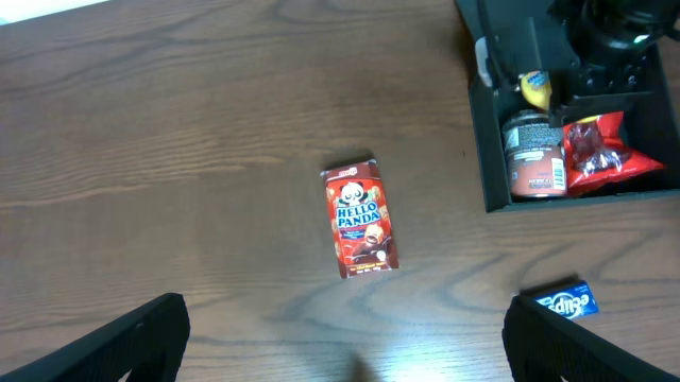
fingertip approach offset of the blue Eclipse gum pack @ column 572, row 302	24.4 centimetres
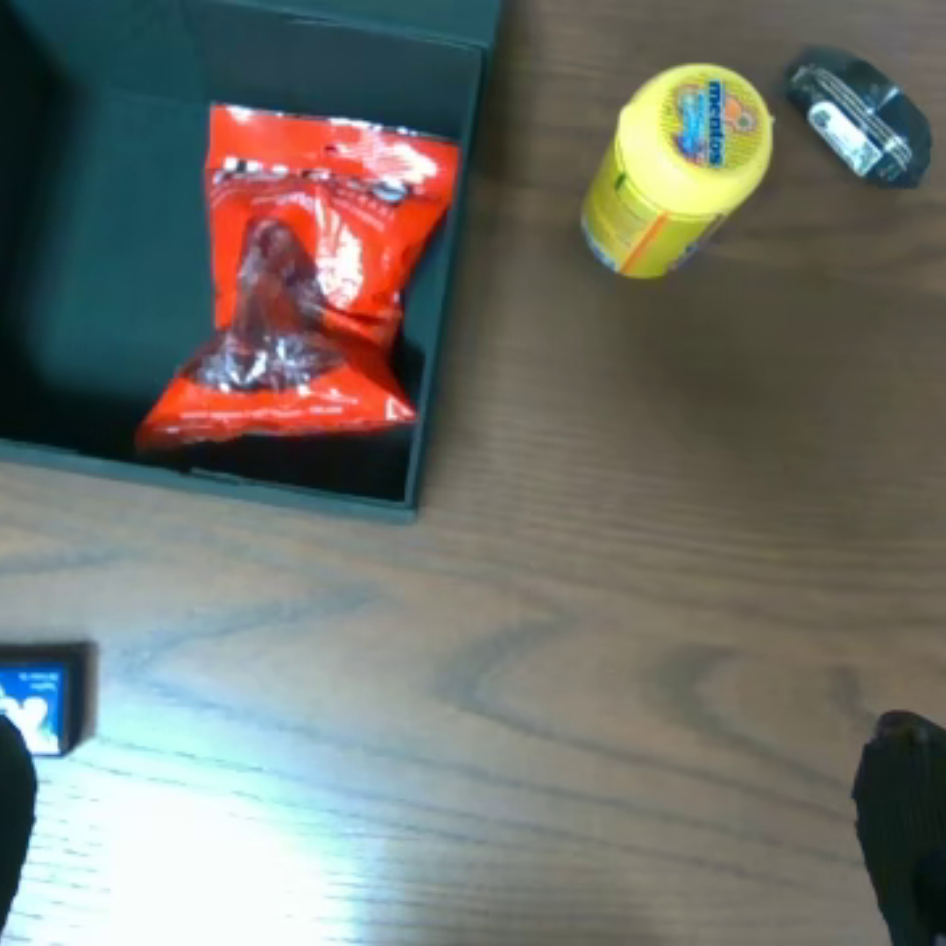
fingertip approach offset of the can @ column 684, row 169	25.3 centimetres
